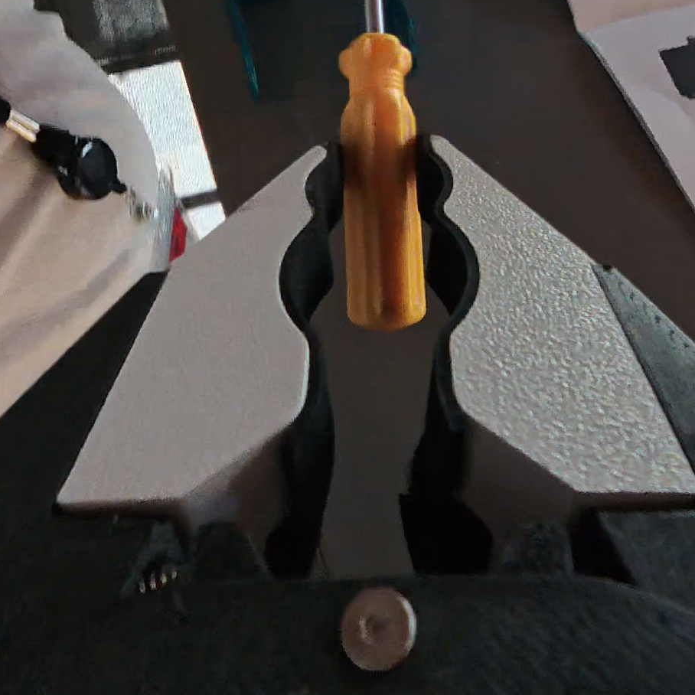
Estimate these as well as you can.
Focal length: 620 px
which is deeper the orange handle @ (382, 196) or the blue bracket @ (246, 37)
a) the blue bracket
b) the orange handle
a) the blue bracket
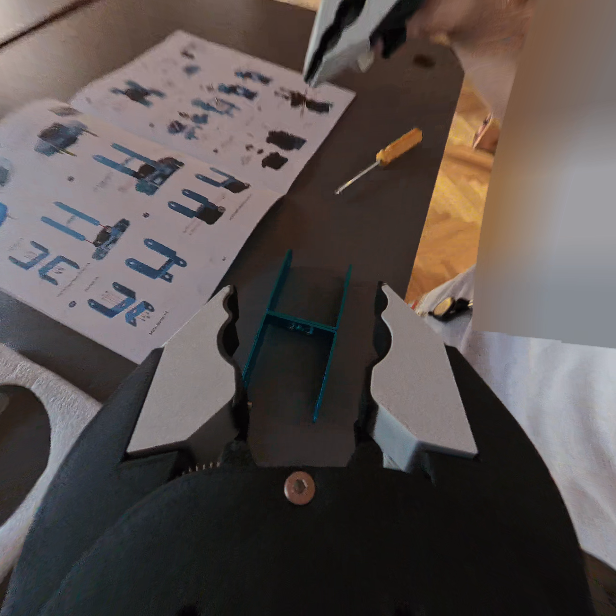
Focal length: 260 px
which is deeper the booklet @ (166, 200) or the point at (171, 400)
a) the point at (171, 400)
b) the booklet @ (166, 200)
b) the booklet @ (166, 200)
